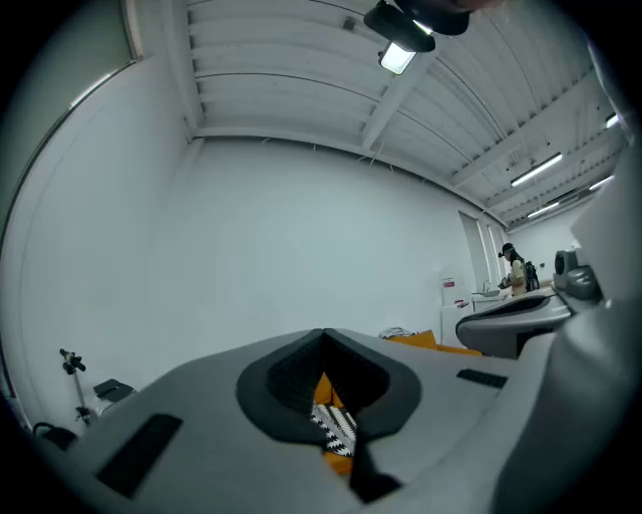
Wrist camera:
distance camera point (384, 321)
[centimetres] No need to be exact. Roughly 121 cm
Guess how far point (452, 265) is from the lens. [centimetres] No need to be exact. Roughly 148 cm
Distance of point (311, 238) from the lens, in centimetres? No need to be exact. Roughly 121 cm
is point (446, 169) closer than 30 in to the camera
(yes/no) No
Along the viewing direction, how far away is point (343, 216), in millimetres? Roughly 1347 mm
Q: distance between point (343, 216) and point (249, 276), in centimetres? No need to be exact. Roughly 94 cm
